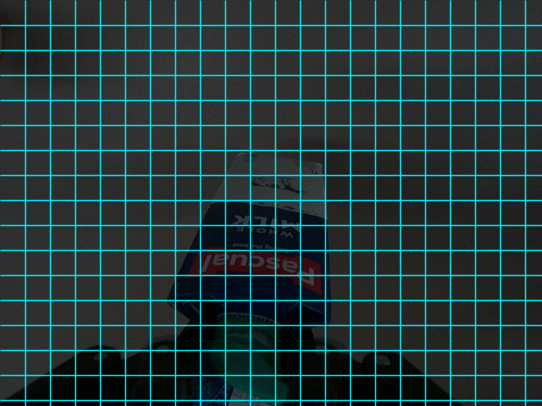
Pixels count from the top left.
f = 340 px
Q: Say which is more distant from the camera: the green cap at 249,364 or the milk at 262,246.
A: The milk is farther.
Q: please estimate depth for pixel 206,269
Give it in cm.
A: Close to 14 cm.
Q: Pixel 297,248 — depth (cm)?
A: 16 cm or so.
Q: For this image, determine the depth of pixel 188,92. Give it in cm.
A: Pixel 188,92 sits about 41 cm away.
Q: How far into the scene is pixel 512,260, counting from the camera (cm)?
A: Roughly 48 cm from the viewpoint.
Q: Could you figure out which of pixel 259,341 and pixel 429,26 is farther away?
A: The farther one is pixel 429,26.
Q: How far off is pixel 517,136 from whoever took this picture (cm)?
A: 41 cm, roughly.
